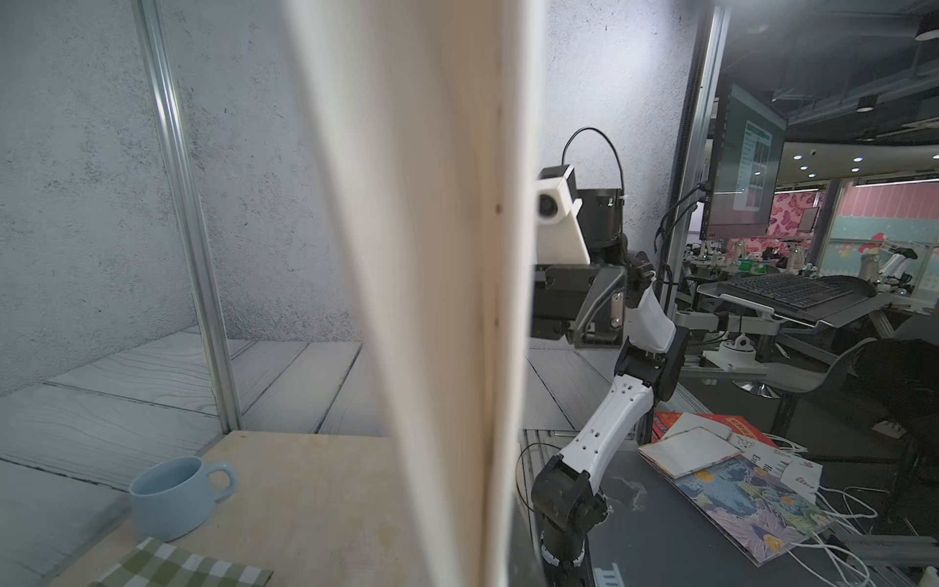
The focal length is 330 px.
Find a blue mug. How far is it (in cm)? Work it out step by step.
Pixel: (174, 498)
Edge pixels: (165, 462), (197, 525)
Size in the image = √((197 - 165)² + (525 - 462)²) = 71 px
Actual size ≈ 11.3 cm
Distance from the camera = focal length × actual size / size in the image = 330 × 11.3 / 71 = 52.5 cm
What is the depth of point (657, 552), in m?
0.531
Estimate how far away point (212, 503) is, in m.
0.555
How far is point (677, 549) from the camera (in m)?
0.537
